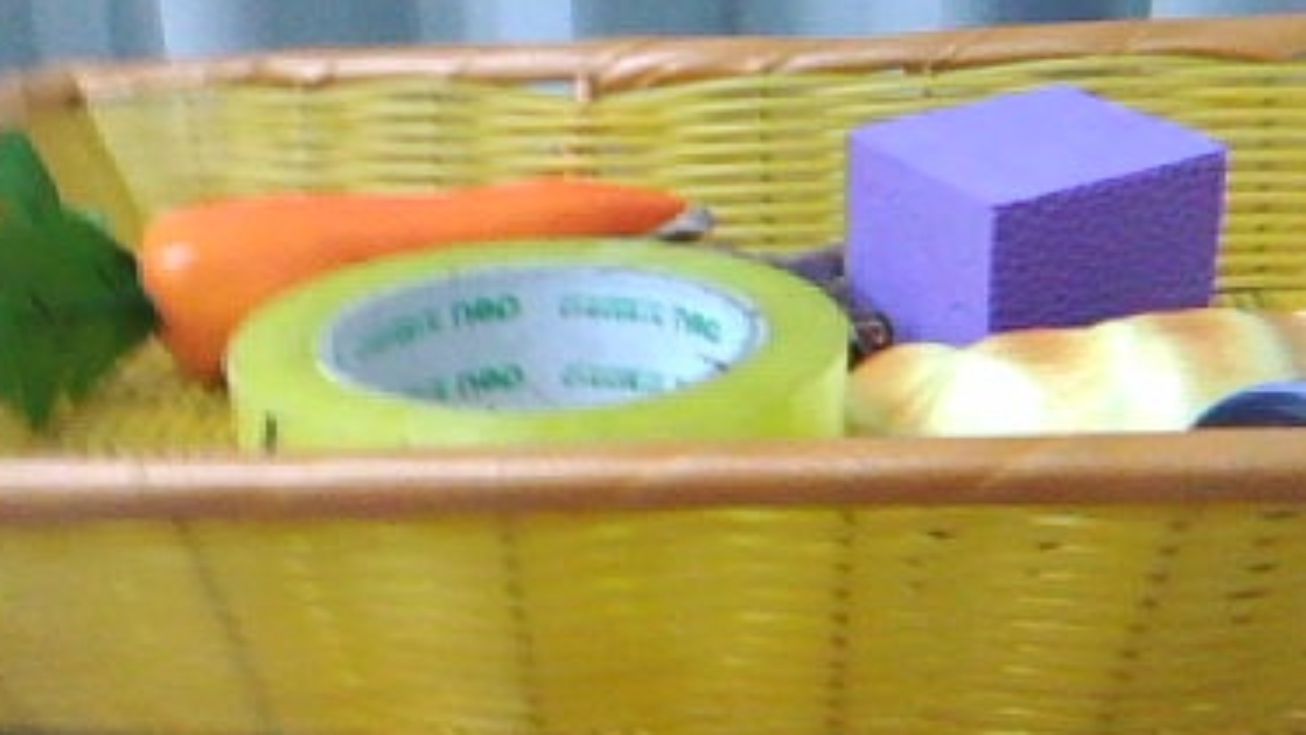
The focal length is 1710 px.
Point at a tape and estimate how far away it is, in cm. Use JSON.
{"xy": [530, 341], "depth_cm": 35.1}
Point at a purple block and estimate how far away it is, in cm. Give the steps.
Location: (1045, 208)
Endpoints: (850, 237), (1224, 182)
Size in the image = sqrt((1224 - 850)^2 + (237 - 182)^2) = 378 px
Actual size ≈ 8.3 cm
Depth = focal length * actual size / size in the image = 1710 * 8.3 / 378 = 37.5 cm
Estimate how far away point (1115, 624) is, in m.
0.24
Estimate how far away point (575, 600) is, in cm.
23.8
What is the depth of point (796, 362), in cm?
29.4
